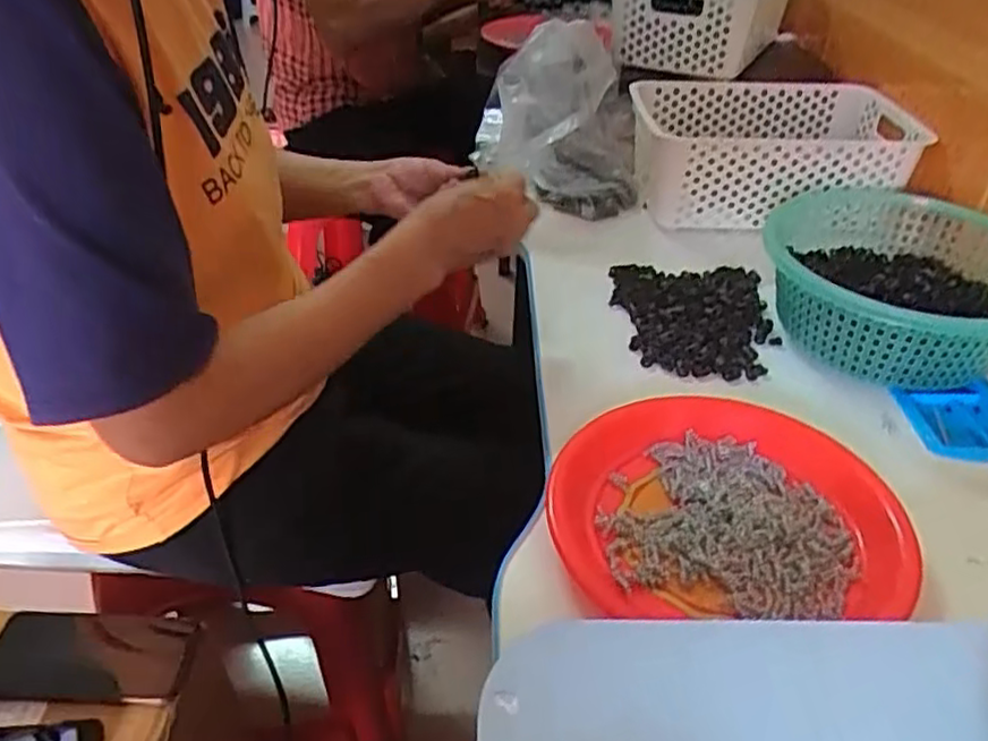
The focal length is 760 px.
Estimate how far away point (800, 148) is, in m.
0.825
